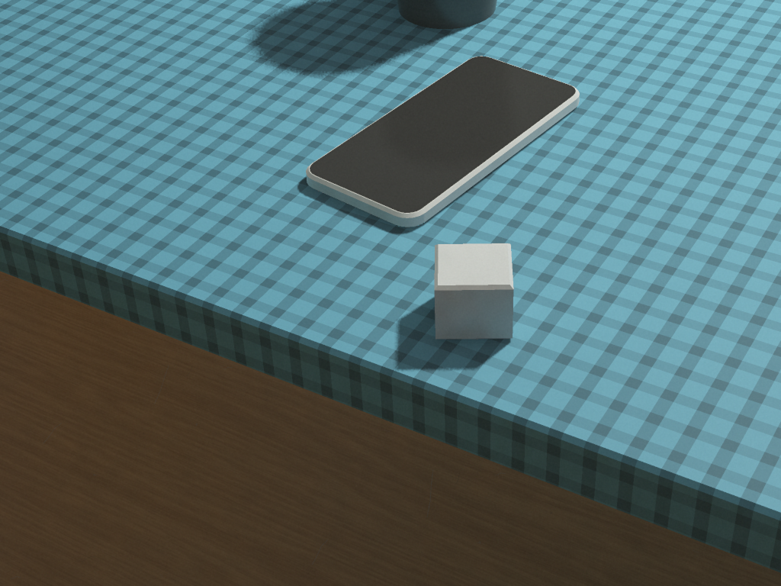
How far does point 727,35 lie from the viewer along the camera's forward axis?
2.488 ft

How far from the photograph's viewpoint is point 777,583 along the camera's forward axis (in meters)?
1.299

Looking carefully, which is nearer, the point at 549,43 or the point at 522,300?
the point at 522,300

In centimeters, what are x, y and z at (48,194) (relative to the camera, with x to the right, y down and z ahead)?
(-16.7, -4.8, 65.9)

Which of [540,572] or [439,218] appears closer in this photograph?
[439,218]

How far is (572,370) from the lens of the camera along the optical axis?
21.36 inches

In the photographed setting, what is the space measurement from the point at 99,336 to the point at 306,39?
0.934 meters

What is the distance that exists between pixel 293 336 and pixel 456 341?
0.069m

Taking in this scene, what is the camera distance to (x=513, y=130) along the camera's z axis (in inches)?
26.46

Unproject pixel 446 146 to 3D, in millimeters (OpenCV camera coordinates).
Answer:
(28, -72, 664)

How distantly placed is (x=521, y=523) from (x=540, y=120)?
2.514ft

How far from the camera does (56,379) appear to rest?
1575 mm

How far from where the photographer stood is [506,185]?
649 mm

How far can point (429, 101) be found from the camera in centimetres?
69.8

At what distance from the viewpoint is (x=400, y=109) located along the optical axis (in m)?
0.693

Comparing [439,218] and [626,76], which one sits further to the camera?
[626,76]

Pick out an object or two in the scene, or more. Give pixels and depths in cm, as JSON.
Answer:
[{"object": "phone", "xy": [441, 140], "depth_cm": 66.8}]

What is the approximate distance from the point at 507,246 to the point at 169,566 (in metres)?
0.879
